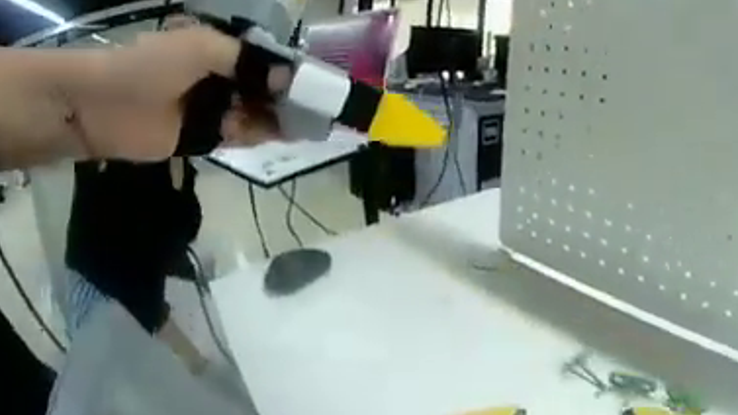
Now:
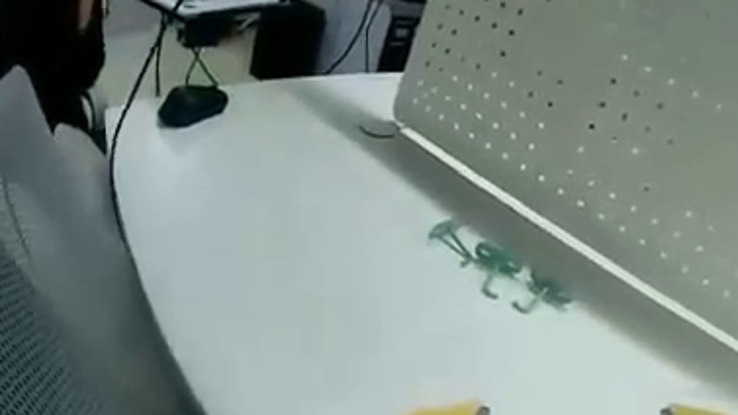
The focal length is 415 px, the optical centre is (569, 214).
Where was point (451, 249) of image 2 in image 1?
[584, 381]
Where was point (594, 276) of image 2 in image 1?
[727, 375]
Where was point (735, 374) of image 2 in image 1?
out of view
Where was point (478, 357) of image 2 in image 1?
out of view
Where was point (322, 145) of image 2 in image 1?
[435, 291]
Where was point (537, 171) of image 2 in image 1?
[654, 280]
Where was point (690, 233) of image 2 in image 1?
out of view
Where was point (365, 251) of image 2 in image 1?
[497, 401]
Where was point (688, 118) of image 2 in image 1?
out of view
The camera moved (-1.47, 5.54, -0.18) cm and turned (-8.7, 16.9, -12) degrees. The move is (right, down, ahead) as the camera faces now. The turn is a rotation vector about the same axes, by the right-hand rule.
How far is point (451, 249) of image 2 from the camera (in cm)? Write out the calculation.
Match in image 1: (584, 381)
Lens distortion: too large to triangulate
Depth ≈ 36.4 cm
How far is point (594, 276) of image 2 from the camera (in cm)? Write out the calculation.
Match in image 1: (727, 375)
Lens distortion: too large to triangulate
Depth ≈ 42.3 cm
